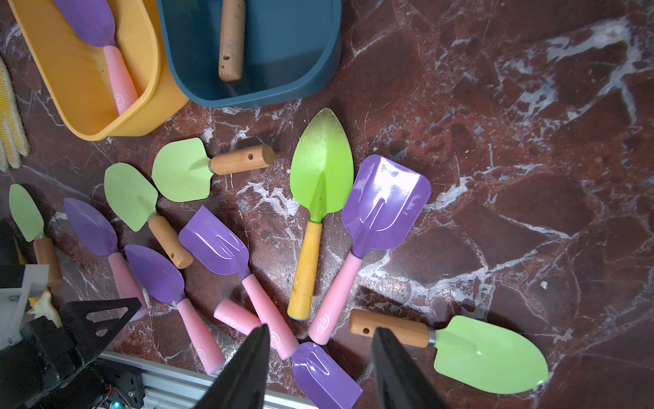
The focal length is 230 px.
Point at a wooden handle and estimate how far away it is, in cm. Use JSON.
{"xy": [412, 333], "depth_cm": 23.7}
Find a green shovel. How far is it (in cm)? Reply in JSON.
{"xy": [487, 357], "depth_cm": 23.7}
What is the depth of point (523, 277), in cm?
22.1
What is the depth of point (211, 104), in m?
0.211
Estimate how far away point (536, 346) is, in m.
0.228
